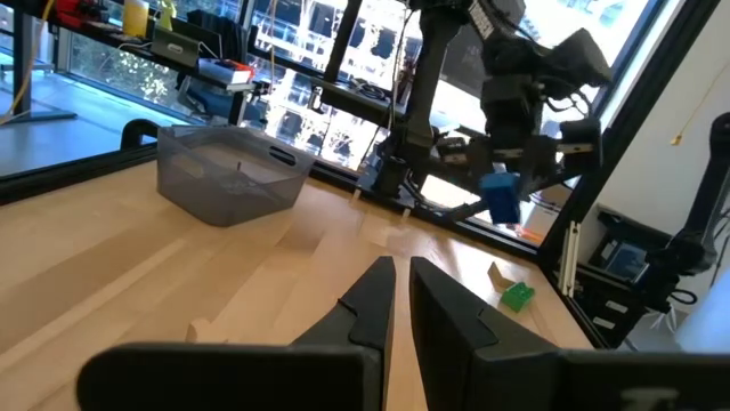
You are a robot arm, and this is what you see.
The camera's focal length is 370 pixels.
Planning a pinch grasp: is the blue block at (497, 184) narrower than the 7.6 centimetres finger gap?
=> Yes
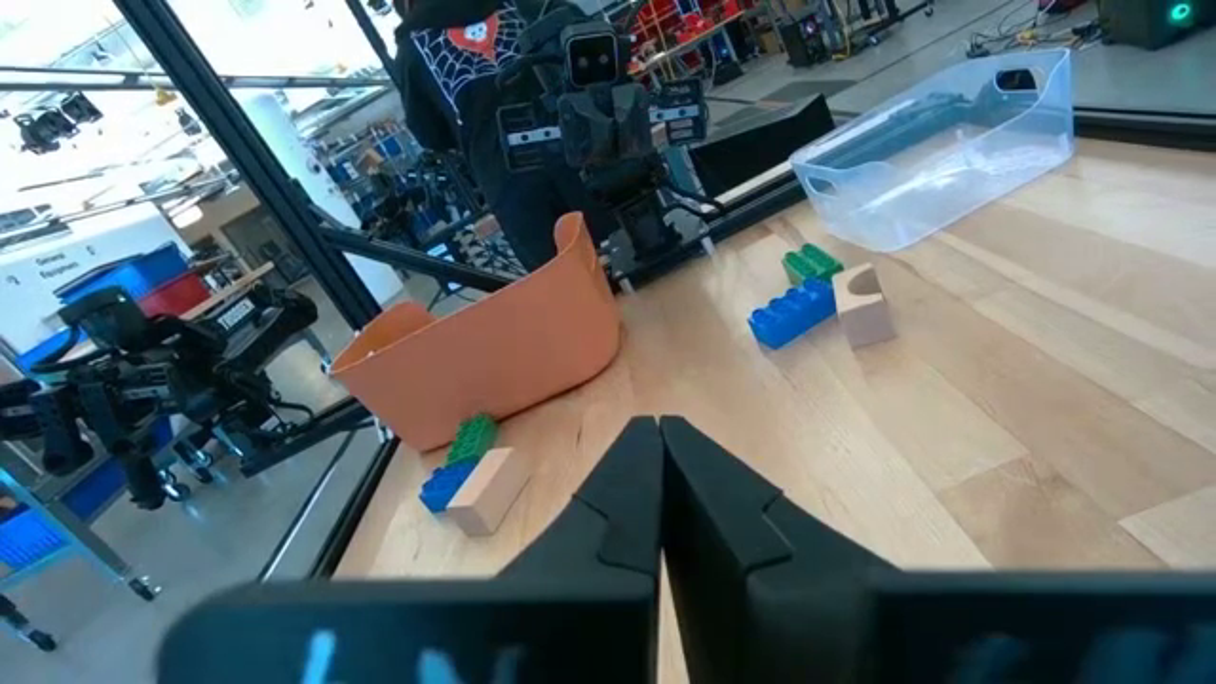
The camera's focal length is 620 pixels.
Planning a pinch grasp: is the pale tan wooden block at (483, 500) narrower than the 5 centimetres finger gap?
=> Yes
